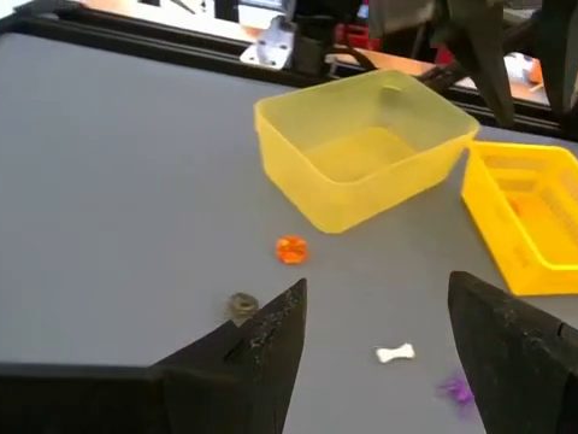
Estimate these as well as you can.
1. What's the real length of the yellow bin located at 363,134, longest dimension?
0.203 m
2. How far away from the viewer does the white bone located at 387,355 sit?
0.263 m
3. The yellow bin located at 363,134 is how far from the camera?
0.441 m
